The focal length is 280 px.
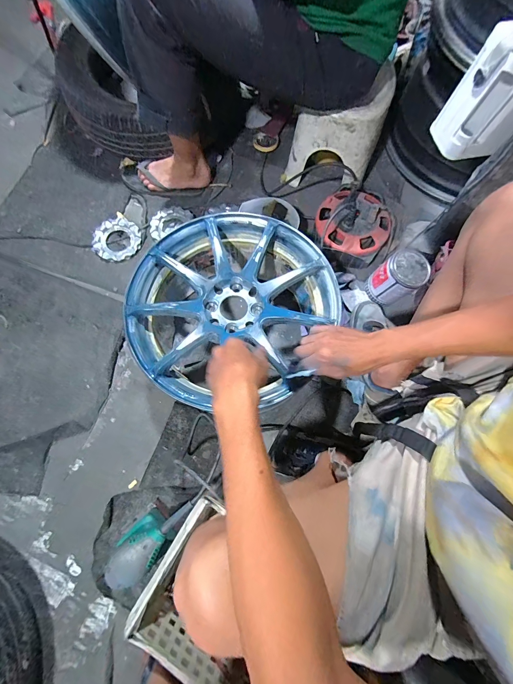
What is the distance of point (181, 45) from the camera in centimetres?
53.0

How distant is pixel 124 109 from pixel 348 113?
0.592m

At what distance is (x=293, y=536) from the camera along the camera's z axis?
0.777 ft

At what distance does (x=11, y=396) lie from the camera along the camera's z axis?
0.717 m

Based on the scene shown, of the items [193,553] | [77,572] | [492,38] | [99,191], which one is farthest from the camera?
[99,191]

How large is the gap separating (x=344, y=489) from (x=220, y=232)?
57.0 centimetres

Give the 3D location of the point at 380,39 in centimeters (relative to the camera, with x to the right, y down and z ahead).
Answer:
(23.9, -58.1, 53.7)

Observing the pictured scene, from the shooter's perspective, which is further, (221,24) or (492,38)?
(221,24)

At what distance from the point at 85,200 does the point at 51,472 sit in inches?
30.64

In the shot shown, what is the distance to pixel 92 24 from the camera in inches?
23.50

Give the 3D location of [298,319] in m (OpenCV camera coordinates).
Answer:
(0.083, -0.045, 0.556)

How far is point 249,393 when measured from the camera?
0.973 ft

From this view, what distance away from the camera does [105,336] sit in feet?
2.463

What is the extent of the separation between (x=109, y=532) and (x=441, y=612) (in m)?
0.635

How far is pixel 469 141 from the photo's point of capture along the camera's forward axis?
516 mm

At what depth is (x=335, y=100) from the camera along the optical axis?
2.081 feet

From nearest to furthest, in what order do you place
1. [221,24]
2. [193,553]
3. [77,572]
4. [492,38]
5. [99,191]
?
[193,553] → [492,38] → [221,24] → [77,572] → [99,191]

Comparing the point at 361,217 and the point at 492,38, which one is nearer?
the point at 492,38

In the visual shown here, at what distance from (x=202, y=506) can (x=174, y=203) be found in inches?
32.03

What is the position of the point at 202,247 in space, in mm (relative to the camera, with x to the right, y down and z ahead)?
(-127, -220, 656)

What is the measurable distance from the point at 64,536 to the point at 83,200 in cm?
91.6

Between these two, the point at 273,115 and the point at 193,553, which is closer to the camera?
the point at 193,553

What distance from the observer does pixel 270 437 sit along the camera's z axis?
2.091 ft
